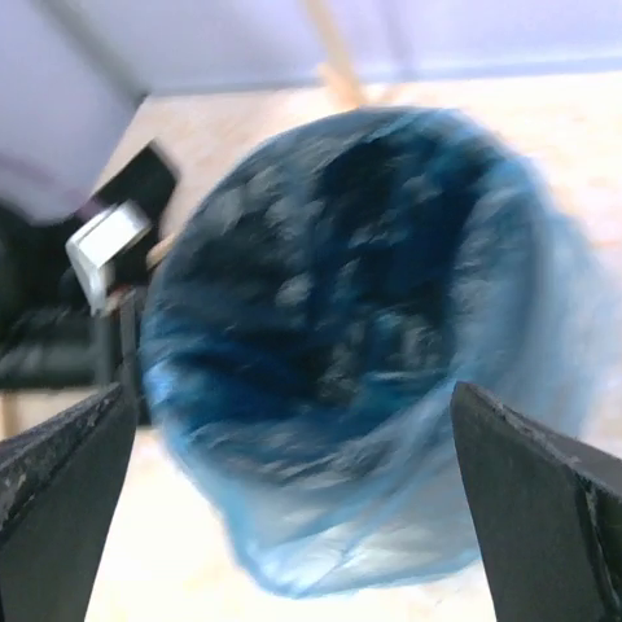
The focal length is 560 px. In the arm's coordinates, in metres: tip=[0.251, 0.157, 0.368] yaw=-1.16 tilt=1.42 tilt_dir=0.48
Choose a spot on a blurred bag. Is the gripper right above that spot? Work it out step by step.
Blurred bag: at (366, 518)
Spot straight below the gripper: (394, 479)
Gap right in the image ≈ -0.018 m
Gap up in the image ≈ -0.011 m
Image right, in the arm's axes = (cos(yaw), sin(yaw)) = (cos(-1.16), sin(-1.16)) = (0.399, -0.917)
Image up, in the arm's axes = (-sin(yaw), cos(yaw)) = (0.917, 0.399)
Move = gap right × image right + gap up × image up = -0.018 × (0.399, -0.917) + (-0.011) × (0.917, 0.399) = (-0.017, 0.012) m
Target = tip + move = (0.251, 0.157) + (-0.017, 0.012) = (0.234, 0.169) m
Length of the move = √((-0.017)² + 0.012²) = 0.021 m
Lined up (within 0.02 m)? 0.021 ≥ 0.02, so no
